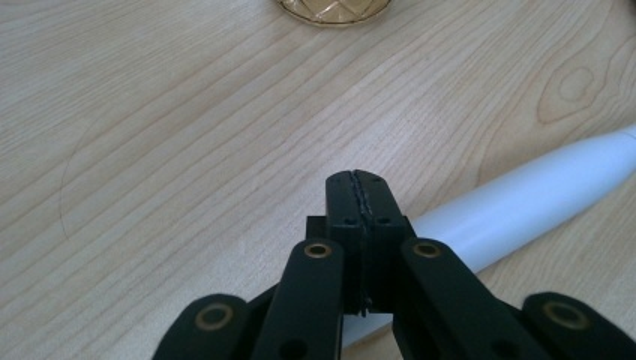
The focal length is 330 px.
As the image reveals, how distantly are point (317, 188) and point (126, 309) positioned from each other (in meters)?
0.082

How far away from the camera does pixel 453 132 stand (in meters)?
0.144

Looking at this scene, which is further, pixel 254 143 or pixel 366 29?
pixel 366 29

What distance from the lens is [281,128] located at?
0.470ft

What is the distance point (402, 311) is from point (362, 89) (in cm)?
10.7

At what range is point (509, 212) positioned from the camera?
11.9 centimetres

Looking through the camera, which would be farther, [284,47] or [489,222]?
[284,47]

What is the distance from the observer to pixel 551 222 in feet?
0.405

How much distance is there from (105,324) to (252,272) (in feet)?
0.174

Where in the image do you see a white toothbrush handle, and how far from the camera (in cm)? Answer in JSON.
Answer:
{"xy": [525, 206], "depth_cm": 12.0}

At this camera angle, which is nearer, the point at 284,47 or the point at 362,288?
the point at 362,288

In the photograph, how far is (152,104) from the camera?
0.481ft

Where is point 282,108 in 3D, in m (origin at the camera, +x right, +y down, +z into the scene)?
(-0.016, -0.032, 0.147)

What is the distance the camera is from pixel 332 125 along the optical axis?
144 mm

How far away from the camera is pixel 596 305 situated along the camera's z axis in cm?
11.9

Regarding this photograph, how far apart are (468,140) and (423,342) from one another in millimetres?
104

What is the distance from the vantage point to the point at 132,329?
0.112 metres

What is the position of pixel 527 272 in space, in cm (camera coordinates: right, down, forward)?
(7.9, 3.5, 12.2)
